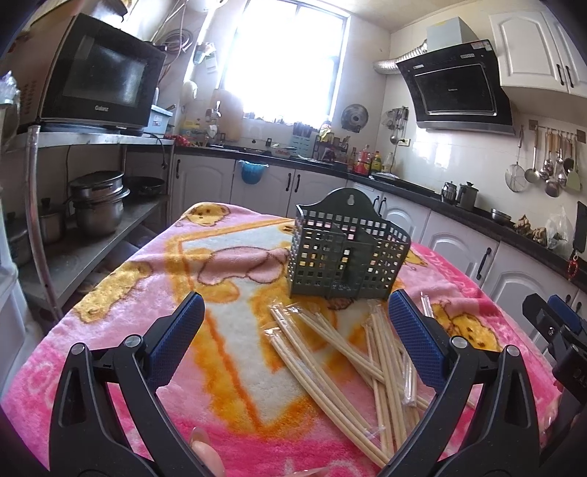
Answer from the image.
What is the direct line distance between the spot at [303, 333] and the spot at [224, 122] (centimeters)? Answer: 191.3 centimeters
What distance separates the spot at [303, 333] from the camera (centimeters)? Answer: 25.1 centimeters
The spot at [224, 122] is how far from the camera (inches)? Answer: 67.5 inches
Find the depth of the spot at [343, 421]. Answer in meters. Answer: 0.138 meters
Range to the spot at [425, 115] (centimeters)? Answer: 137.0 centimeters
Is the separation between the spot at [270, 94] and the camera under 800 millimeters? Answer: no
